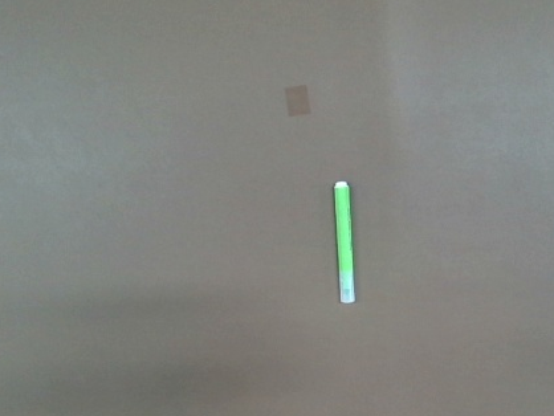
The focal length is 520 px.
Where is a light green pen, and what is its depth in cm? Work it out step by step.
Pixel: (342, 190)
Endpoints: (341, 182), (347, 302)
Size in the image = sqrt((347 - 341)^2 + (302 - 182)^2) = 120 px
Real size: about 13.3 cm
Depth = focal length * real size / size in the image = 520 * 13.3 / 120 = 57.6 cm
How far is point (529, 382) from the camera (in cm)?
59.5
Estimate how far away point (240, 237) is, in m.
0.571
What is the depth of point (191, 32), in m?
0.537
